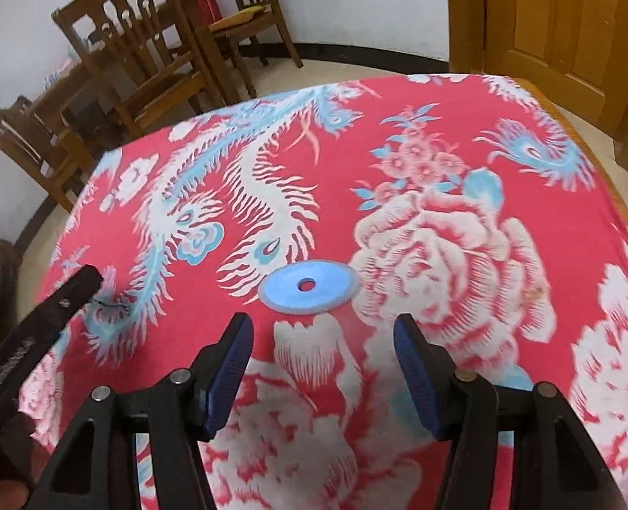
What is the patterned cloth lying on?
The patterned cloth is spread over a table.

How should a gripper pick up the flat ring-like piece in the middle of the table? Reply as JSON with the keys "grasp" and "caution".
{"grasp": "close the jaws gently on opposite outer edges", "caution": "it lies flat, so avoid pinching or dragging the cloth beneath it"}

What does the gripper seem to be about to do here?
Pick up the blue disc

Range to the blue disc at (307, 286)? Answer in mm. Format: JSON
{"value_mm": 153}

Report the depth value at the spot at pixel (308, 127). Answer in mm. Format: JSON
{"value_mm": 229}

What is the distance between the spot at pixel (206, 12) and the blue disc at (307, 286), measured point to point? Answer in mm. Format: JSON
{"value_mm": 2294}

